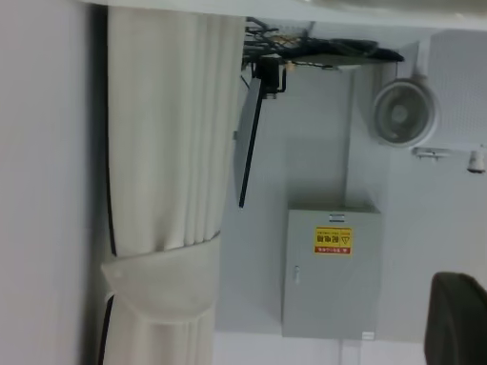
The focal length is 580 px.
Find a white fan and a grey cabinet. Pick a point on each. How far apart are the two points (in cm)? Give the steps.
White fan: at (400, 112), depth: about 280.4 cm
Grey cabinet: at (333, 269), depth: about 355.7 cm
Gap in the image plane: about 93.3 cm
Depth gap = 355.7 - 280.4 = 75.3 cm
Distance = sqrt(gap in the image plane^2 + depth gap^2) = sqrt(93.3^2 + 75.3^2) = 119.9 cm
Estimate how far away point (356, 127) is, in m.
3.39
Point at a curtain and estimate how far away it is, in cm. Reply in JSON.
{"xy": [161, 209], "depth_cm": 82.3}
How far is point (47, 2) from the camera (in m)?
0.62
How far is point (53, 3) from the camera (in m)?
0.64
